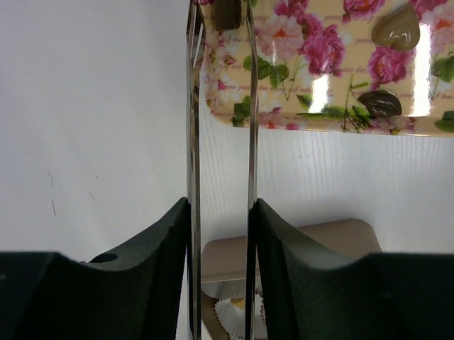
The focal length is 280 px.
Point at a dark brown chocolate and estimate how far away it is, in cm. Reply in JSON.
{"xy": [381, 104], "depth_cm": 20.4}
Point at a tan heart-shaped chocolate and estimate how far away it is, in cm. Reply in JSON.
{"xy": [396, 32], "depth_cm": 18.5}
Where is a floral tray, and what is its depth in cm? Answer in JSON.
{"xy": [320, 60], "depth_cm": 20.9}
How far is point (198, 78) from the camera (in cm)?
23.0
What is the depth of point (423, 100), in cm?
20.6
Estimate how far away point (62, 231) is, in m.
0.359
